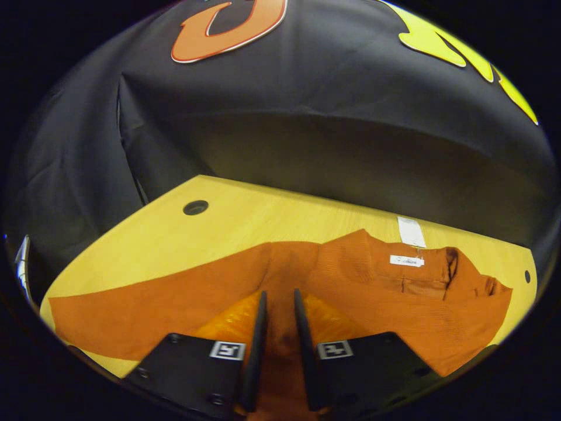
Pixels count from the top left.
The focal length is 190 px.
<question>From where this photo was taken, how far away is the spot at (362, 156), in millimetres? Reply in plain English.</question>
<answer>The spot at (362, 156) is at a depth of 256 millimetres.</answer>
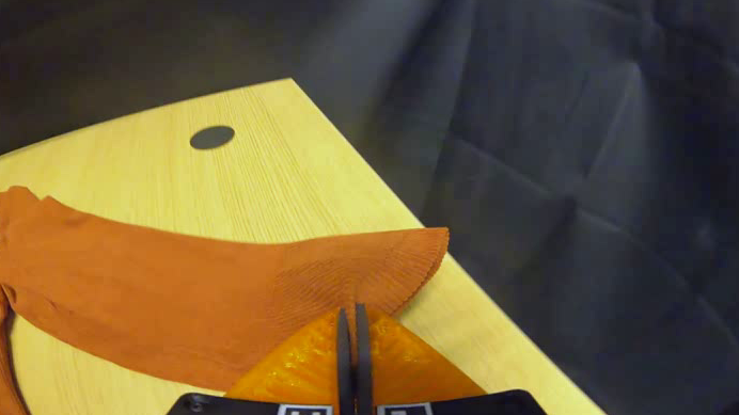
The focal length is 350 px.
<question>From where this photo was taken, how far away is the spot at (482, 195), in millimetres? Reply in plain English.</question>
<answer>The spot at (482, 195) is at a depth of 655 millimetres.</answer>
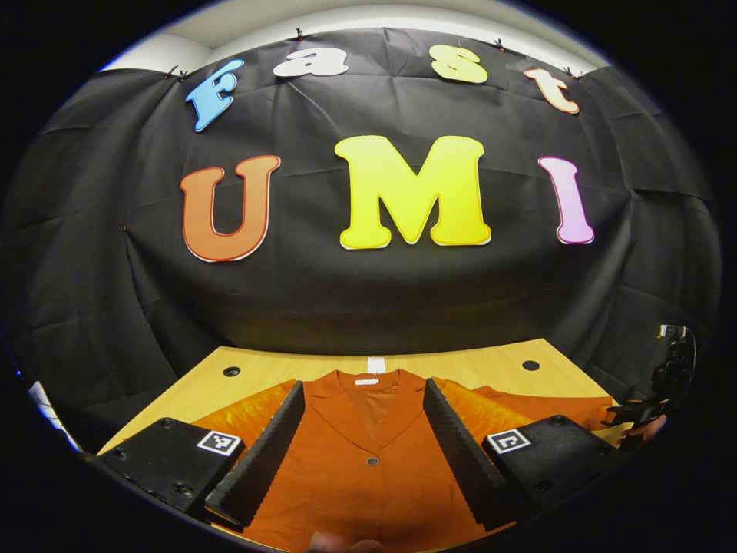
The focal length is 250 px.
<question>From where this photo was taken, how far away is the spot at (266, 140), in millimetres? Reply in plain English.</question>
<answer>The spot at (266, 140) is at a depth of 534 millimetres.</answer>
